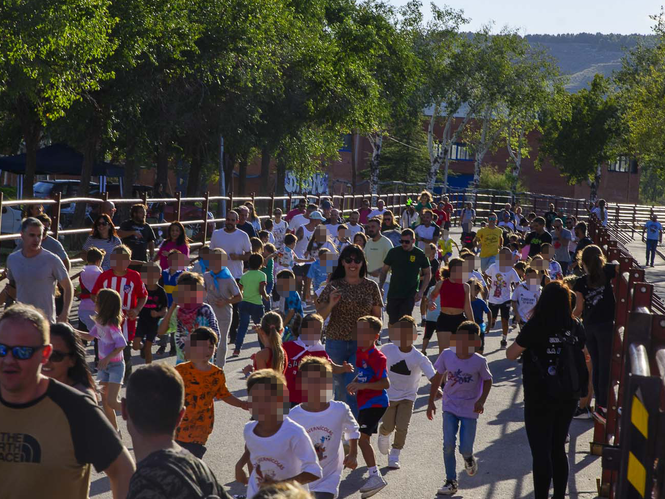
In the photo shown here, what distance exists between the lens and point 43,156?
142ft

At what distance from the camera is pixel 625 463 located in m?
4.65

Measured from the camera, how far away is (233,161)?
42.9m

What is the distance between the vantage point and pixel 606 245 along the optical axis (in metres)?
16.9

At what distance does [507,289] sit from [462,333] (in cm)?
799

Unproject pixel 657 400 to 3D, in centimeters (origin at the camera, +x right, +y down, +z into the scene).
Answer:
(119, 55, 393)

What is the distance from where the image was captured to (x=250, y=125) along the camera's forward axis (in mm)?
40187

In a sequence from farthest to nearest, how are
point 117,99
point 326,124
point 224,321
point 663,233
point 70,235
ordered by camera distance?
point 663,233, point 326,124, point 117,99, point 70,235, point 224,321

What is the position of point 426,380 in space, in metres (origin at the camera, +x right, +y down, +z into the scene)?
(1.17, 1.62, 13.34)

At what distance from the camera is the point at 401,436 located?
9.53 metres

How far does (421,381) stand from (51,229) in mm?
6532

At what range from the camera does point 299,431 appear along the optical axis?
237 inches

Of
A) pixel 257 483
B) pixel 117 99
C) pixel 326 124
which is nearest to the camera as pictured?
pixel 257 483

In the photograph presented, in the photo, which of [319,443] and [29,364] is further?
[319,443]

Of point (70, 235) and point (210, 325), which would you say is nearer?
point (210, 325)

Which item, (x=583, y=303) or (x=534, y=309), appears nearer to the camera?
(x=534, y=309)

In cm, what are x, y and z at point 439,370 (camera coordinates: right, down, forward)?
(89, 101, 898)

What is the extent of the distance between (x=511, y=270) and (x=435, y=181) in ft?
208

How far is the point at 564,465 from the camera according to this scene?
839 centimetres

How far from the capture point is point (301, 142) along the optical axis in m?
44.6

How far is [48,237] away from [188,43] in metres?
22.2

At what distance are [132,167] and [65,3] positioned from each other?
12.1m

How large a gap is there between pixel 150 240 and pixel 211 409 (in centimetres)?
1081
